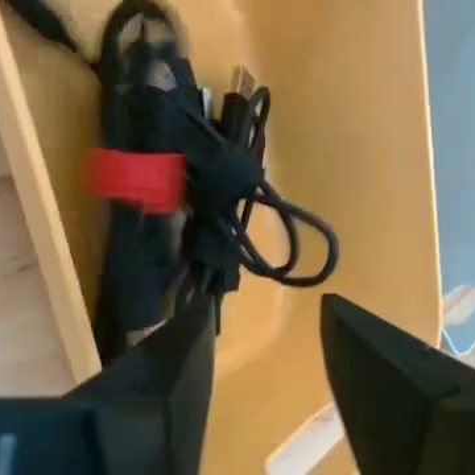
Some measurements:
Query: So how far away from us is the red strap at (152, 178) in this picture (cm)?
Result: It's 13.9 centimetres away.
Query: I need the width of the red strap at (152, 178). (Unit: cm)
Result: Close to 1.8 centimetres.
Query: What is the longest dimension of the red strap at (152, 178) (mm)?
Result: It's 32 millimetres long.
